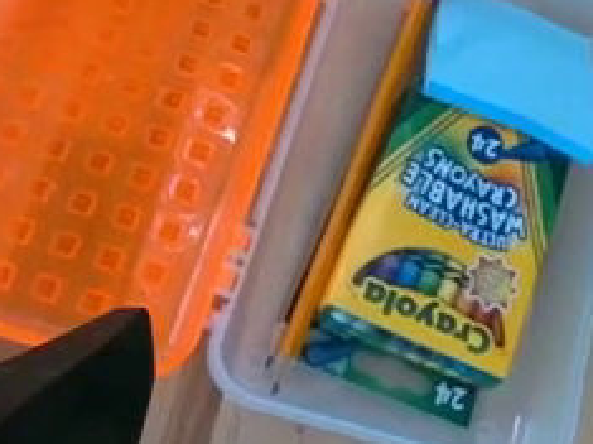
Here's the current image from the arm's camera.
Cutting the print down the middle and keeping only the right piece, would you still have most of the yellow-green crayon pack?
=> Yes
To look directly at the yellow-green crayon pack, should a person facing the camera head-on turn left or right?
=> Left
